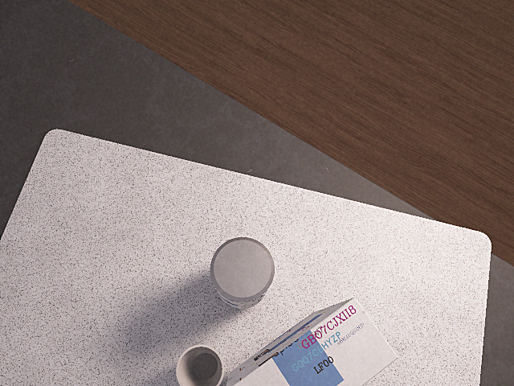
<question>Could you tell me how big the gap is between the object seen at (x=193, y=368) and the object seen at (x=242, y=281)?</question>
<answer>4.9 centimetres</answer>
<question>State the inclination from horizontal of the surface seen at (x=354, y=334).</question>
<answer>0°</answer>
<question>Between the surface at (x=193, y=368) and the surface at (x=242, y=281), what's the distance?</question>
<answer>15.8 centimetres</answer>
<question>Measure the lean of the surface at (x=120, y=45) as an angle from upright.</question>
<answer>90°</answer>
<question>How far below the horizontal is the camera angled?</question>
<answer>72°</answer>
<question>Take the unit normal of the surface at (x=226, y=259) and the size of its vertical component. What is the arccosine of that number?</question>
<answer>0°</answer>
